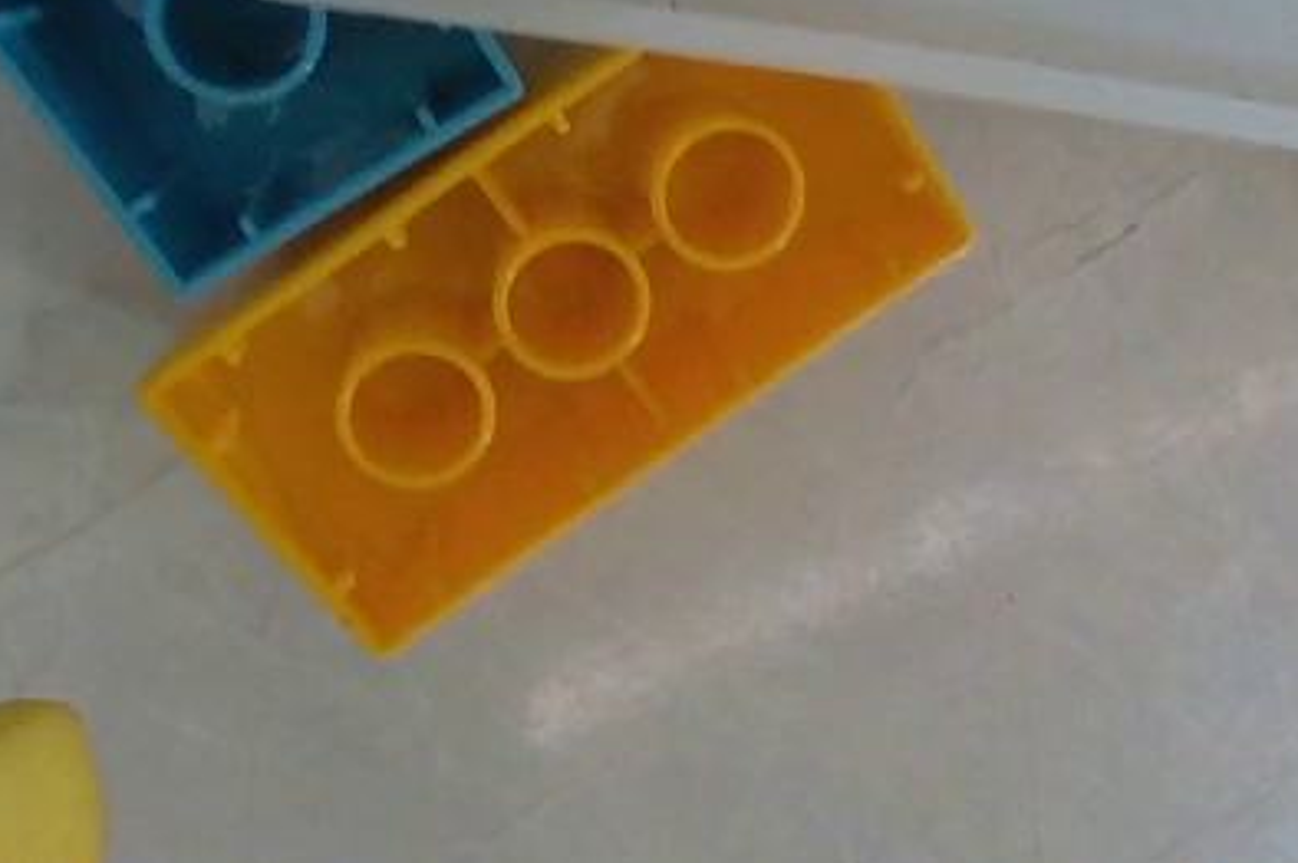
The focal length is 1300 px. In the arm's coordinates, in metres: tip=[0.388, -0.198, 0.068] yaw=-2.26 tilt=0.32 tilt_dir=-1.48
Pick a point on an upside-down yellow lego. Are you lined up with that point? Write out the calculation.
Upside-down yellow lego: at (564, 327)
Spot straight below the gripper: (640, 510)
Offset right in the image ≈ -0.009 m
Offset up in the image ≈ 0.026 m
Image right, in the arm's axes = (cos(yaw), sin(yaw)) = (cos(-2.26), sin(-2.26)) = (-0.636, -0.772)
Image up, in the arm's axes = (-sin(yaw), cos(yaw)) = (0.772, -0.636)
Move = offset right × image right + offset up × image up = -0.009 × (-0.636, -0.772) + 0.026 × (0.772, -0.636) = (0.026, -0.010) m
Target = tip + move = (0.388, -0.198) + (0.026, -0.010) = (0.414, -0.208) m
Distance to move = √(0.026² + (-0.010)²) = 0.028 m
Lined up (within 0.02 m)? 0.028 ≥ 0.02, so no
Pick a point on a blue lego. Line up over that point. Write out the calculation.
Blue lego: at (228, 113)
Spot straight below the gripper: (640, 510)
Offset right in the image ≈ -0.035 m
Offset up in the image ≈ 0.045 m
Image right, in the arm's axes = (cos(yaw), sin(yaw)) = (cos(-2.26), sin(-2.26)) = (-0.636, -0.772)
Image up, in the arm's axes = (-sin(yaw), cos(yaw)) = (0.772, -0.636)
Move = offset right × image right + offset up × image up = -0.035 × (-0.636, -0.772) + 0.045 × (0.772, -0.636) = (0.057, -0.002) m
Target = tip + move = (0.388, -0.198) + (0.057, -0.002) = (0.445, -0.200) m
Distance to move = √(0.057² + (-0.002)²) = 0.057 m
Lined up to begin with (within 0.02 m)? 0.057 ≥ 0.02, so no
